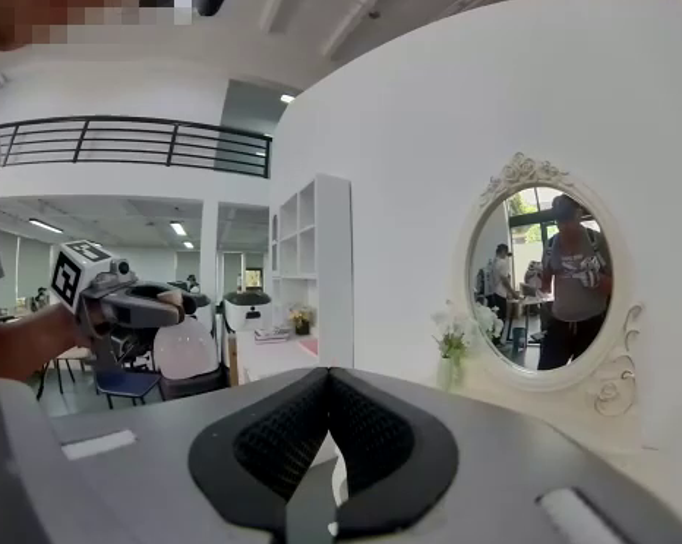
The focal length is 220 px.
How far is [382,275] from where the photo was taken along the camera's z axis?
1.20 meters

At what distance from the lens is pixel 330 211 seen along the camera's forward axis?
4.487 ft

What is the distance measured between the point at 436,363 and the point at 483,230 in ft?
1.92

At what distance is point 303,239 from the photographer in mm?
1548

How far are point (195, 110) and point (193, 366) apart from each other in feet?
15.34

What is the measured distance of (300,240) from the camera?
61.46 inches

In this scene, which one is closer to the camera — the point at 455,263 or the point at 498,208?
the point at 498,208

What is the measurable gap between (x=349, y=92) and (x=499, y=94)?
4.101 ft

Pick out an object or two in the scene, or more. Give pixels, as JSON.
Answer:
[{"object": "oval mirror", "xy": [543, 265]}]

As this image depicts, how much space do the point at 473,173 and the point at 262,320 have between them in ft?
8.01

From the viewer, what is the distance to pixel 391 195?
3.711ft

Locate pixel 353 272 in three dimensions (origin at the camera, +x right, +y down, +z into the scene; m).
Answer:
(0.081, 0.006, 1.440)

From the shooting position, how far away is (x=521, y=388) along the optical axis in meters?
0.56

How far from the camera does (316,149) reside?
1.89 meters

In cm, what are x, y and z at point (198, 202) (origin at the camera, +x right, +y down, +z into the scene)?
(-213.0, -101.1, 284.1)

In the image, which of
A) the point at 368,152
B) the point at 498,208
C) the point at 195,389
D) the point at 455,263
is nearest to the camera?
the point at 498,208

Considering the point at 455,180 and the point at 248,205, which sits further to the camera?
the point at 248,205

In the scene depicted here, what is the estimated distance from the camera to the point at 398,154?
3.496 feet
